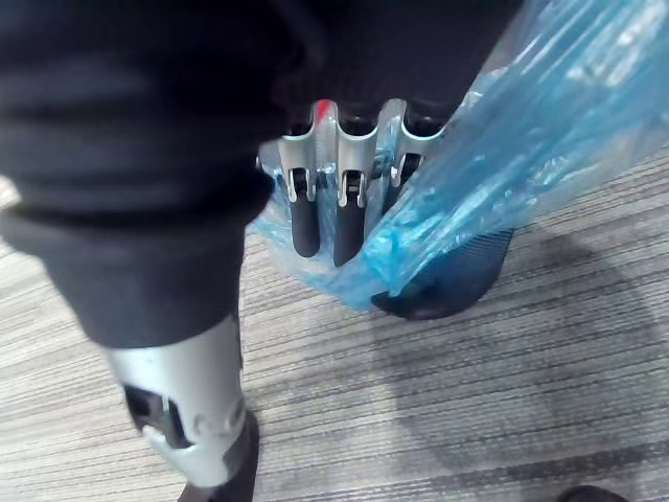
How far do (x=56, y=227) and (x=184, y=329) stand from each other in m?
0.03

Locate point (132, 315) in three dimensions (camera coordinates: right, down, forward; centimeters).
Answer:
(-4.1, 1.1, 6.7)

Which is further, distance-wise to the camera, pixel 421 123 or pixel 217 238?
pixel 421 123

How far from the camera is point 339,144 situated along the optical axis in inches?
4.91

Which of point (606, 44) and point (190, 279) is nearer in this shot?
point (190, 279)

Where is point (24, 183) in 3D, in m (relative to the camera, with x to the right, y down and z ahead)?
(-0.059, -0.015, 0.061)

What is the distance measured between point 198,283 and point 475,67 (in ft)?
0.24

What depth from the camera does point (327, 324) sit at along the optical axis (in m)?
0.33

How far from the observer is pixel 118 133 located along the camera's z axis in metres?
0.05

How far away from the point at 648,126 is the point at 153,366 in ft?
0.62

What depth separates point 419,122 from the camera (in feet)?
0.29

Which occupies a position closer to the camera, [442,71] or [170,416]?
[442,71]

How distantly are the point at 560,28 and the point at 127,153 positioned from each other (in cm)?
13.9

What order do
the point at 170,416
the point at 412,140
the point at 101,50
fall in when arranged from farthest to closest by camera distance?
the point at 412,140 → the point at 170,416 → the point at 101,50

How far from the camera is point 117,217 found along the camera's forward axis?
5.4cm

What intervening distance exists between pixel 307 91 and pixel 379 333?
272 mm

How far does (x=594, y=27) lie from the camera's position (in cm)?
10.4

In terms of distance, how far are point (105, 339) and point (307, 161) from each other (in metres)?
0.10

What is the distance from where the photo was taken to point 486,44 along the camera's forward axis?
0.06 metres

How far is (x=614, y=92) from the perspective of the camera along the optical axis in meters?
0.11

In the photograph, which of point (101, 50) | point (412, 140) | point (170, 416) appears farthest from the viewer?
point (412, 140)

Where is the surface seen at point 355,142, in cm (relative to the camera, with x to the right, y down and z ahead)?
(1.1, -4.6, 12.2)

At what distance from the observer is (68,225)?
0.199 feet
